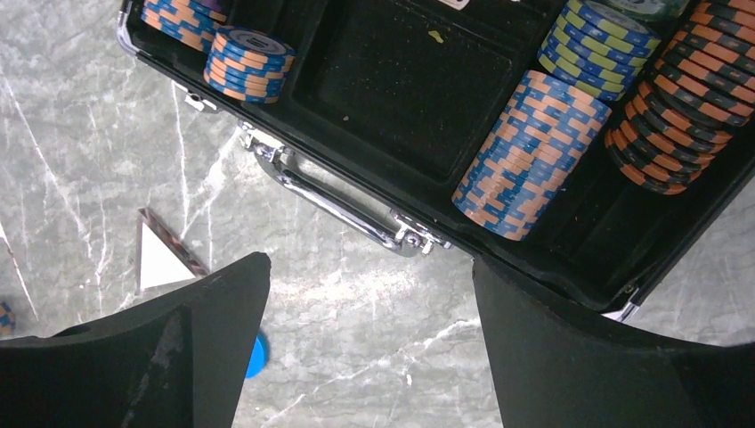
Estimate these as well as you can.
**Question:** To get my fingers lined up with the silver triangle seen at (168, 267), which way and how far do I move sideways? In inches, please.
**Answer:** 6.0 in to the left.

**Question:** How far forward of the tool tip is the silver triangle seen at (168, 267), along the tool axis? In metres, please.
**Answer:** About 0.067 m.

